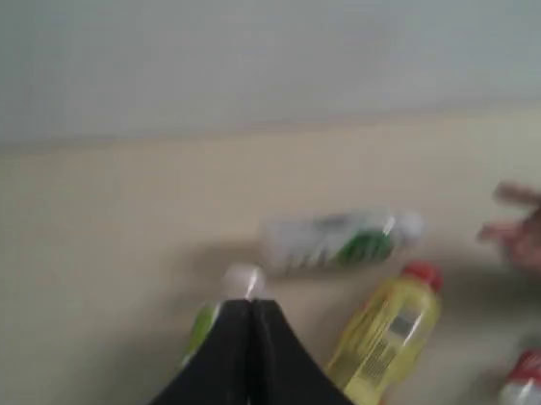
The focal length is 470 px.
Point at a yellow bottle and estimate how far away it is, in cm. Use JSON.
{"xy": [382, 341], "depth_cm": 43.7}
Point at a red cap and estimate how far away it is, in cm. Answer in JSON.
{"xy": [421, 269], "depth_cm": 53.1}
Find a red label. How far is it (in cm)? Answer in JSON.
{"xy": [536, 366], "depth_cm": 46.9}
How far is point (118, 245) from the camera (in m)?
0.54
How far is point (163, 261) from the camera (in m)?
0.53
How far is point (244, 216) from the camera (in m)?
0.60
